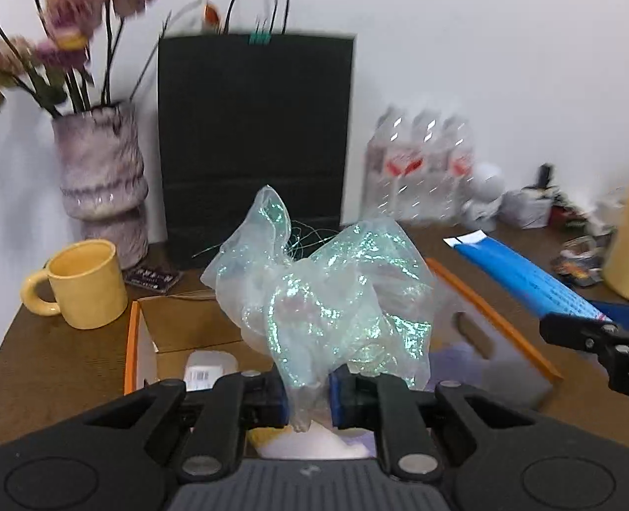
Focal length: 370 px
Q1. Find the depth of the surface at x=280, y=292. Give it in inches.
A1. It's roughly 5.1 in from the lens.

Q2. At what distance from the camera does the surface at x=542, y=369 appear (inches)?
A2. Its depth is about 10.6 in.

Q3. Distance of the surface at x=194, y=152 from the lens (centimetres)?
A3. Maybe 45.2 cm.

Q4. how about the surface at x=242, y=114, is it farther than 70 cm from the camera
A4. no

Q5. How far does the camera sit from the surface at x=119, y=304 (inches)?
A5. Around 16.2 in.

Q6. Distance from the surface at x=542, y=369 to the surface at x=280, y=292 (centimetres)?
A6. About 26.7 cm apart.

